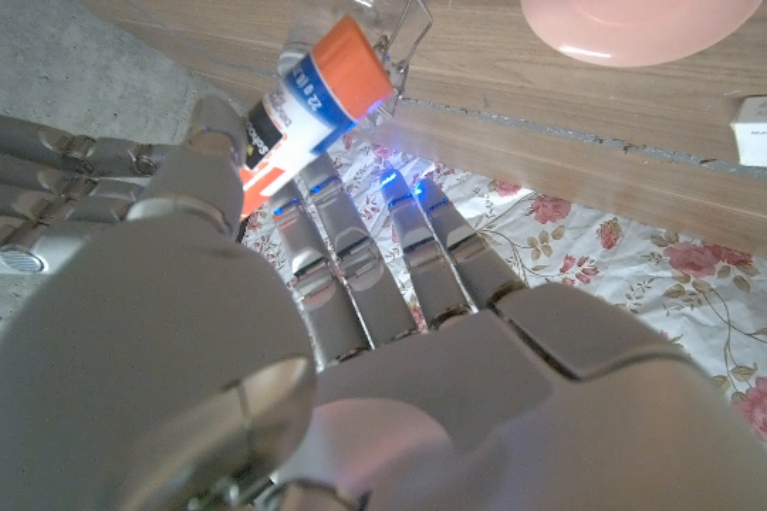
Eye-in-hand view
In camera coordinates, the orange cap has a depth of ten centimetres.
